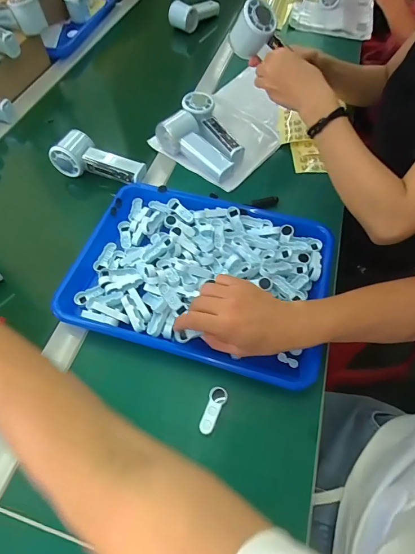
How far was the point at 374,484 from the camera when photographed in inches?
15.31

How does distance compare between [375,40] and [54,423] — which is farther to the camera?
[375,40]

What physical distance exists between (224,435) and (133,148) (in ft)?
5.455

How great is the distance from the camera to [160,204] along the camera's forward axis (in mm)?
523

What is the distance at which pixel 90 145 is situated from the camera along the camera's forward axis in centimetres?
55.5

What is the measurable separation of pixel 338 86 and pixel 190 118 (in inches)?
11.23

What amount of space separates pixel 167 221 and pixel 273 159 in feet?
0.843

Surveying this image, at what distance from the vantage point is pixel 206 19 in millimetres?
826

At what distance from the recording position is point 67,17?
80.3 cm

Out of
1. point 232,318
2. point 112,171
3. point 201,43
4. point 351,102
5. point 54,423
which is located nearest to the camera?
point 54,423

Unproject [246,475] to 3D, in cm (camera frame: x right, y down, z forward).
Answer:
(4.2, 21.7, 36.3)

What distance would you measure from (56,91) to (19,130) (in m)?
0.128

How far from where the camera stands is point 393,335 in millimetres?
370

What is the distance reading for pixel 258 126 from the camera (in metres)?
0.644

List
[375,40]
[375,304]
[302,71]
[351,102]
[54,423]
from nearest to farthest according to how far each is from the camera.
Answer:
[54,423]
[375,304]
[302,71]
[351,102]
[375,40]

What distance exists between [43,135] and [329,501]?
90.7cm

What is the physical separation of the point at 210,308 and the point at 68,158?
0.369 meters

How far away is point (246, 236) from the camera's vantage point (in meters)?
0.471

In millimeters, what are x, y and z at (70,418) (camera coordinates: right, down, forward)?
(-89, 92, 216)

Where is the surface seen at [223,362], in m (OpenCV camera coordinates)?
(0.018, 0.097, 0.378)

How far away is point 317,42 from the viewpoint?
0.897 meters

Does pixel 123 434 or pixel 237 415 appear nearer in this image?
pixel 123 434

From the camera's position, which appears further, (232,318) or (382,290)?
(382,290)
